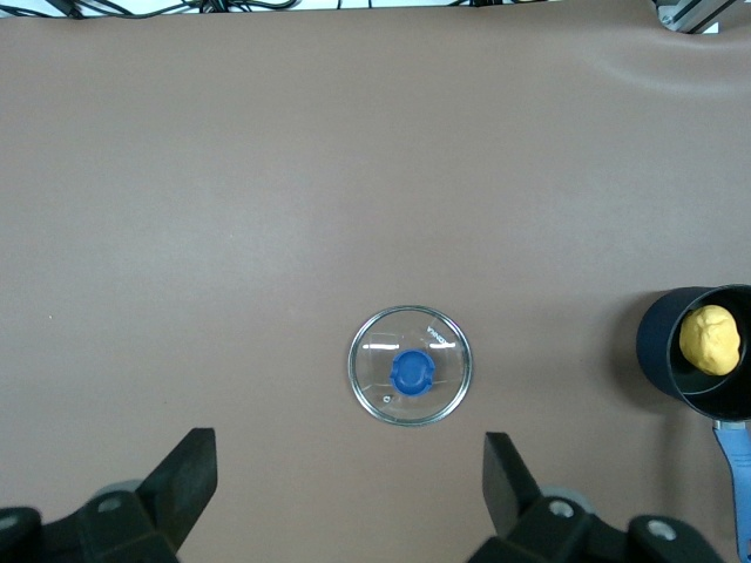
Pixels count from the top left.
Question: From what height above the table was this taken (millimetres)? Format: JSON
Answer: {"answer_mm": 645}

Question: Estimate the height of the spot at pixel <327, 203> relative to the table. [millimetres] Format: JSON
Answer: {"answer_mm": 0}

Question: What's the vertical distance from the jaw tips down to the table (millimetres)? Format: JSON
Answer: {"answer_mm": 482}

